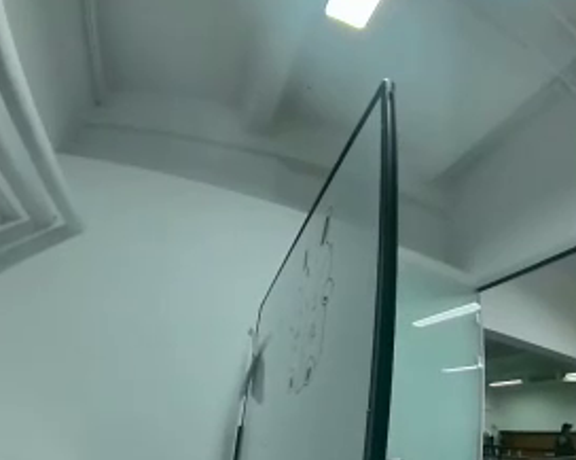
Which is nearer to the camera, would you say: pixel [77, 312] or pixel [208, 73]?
pixel [77, 312]
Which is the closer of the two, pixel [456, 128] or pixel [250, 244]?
pixel [250, 244]
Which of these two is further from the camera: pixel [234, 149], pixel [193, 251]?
pixel [234, 149]
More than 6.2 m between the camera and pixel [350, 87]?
no
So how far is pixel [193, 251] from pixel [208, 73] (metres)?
1.44
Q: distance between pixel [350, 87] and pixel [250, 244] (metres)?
1.49
